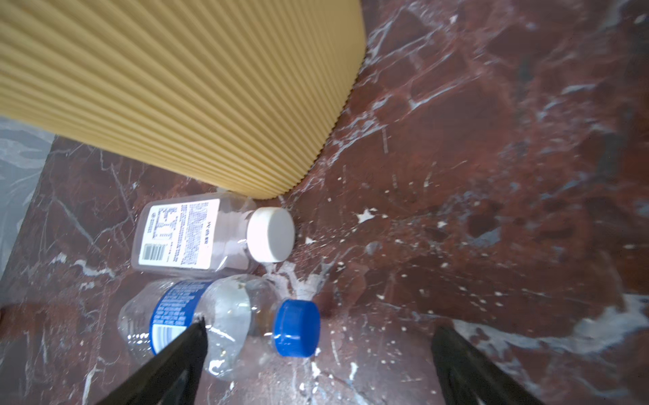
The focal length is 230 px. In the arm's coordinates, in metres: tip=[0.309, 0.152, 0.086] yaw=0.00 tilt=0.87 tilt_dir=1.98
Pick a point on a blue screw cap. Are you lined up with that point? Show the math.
Blue screw cap: at (298, 314)
Going straight down, the gripper lands at: (360, 312)
Offset right in the image ≈ -0.027 m
Offset up in the image ≈ 0.002 m
Image right, in the arm's axes = (cos(yaw), sin(yaw)) = (cos(0.00), sin(0.00)) = (1.000, 0.000)
Image up, in the arm's axes = (-sin(yaw), cos(yaw)) = (0.000, 1.000)
Move = offset right * image right + offset up * image up = -0.027 * (1.000, 0.000) + 0.002 * (0.000, 1.000) = (-0.027, 0.002) m
Target = tip + move = (0.309, 0.152) + (-0.027, 0.002) = (0.282, 0.154) m
Length of the move = sqrt((-0.027)^2 + 0.002^2) = 0.027 m
Lined up (within 0.02 m)? 0.027 >= 0.02, so no
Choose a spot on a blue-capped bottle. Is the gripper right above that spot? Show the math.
Blue-capped bottle: at (258, 326)
Going straight down, the gripper lands at: (360, 312)
Offset right in the image ≈ -0.055 m
Offset up in the image ≈ -0.006 m
Image right, in the arm's axes = (cos(yaw), sin(yaw)) = (cos(0.00), sin(0.00)) = (1.000, 0.000)
Image up, in the arm's axes = (-sin(yaw), cos(yaw)) = (0.000, 1.000)
Move = offset right * image right + offset up * image up = -0.055 * (1.000, 0.000) + (-0.006) * (0.000, 1.000) = (-0.055, -0.006) m
Target = tip + move = (0.309, 0.152) + (-0.055, -0.006) = (0.254, 0.146) m
Length of the move = sqrt((-0.055)^2 + (-0.006)^2) = 0.055 m
Lined up (within 0.02 m)? 0.055 >= 0.02, so no
